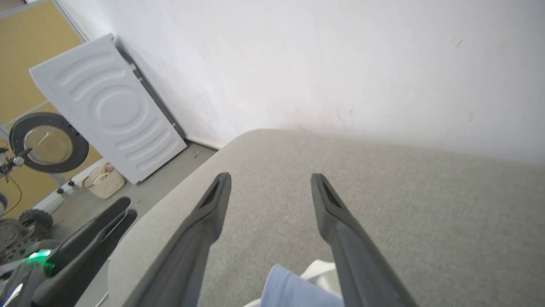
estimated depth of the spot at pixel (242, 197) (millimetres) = 363
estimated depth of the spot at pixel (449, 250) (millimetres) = 196
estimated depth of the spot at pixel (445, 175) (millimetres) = 269
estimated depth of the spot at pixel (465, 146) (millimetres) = 387
